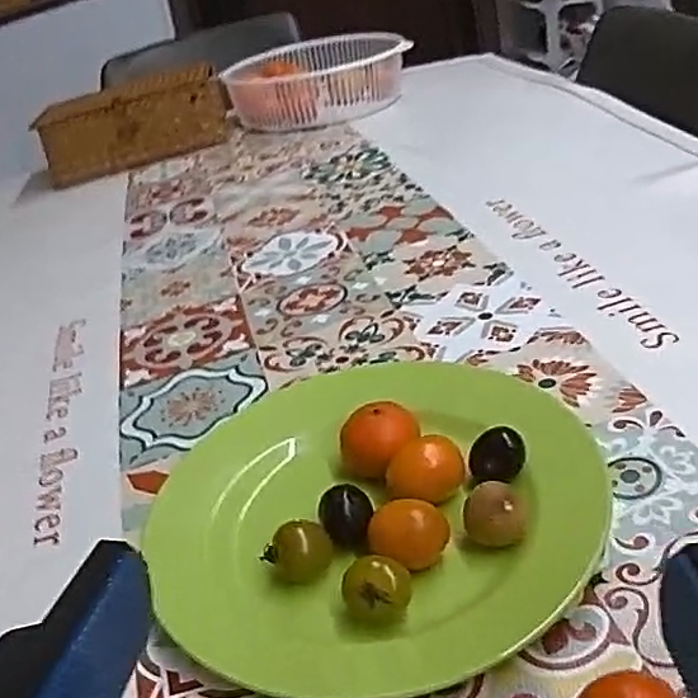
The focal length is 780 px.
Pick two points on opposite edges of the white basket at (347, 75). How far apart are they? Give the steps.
Physical size ≈ 23.4 cm
Opposite edges: (230, 99), (401, 66)
Apparent size = √((401 − 230)² + (99 − 66)²) = 174 px
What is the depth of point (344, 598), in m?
0.305
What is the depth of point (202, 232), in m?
0.732
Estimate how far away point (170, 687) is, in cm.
30.1
